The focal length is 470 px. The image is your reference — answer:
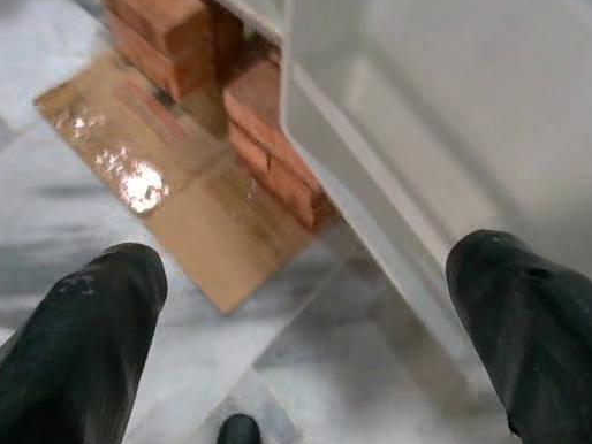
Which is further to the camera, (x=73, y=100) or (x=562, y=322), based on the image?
(x=73, y=100)

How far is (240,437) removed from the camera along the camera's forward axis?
2.080 ft

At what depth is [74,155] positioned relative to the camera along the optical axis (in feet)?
2.749

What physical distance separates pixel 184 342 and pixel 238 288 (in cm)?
11.7

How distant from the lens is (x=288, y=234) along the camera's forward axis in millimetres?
790

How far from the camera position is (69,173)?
82.4 cm

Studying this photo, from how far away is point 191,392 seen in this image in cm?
67.7

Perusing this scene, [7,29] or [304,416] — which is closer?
[304,416]

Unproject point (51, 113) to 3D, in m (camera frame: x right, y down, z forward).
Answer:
(-0.462, -0.205, 0.872)

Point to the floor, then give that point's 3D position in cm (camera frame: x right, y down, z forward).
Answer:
(10, 222), at (-48.7, 0.1, 78.1)

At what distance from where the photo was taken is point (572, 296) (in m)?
0.069

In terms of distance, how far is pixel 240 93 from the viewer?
67.4 centimetres

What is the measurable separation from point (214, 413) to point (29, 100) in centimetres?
67.7

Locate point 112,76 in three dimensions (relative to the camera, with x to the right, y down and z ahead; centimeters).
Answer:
(-35.7, -28.3, 90.5)

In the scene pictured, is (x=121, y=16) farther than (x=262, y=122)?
Yes

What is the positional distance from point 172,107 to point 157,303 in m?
0.843

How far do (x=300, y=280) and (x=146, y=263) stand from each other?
2.192ft

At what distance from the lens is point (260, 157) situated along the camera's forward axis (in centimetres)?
74.7
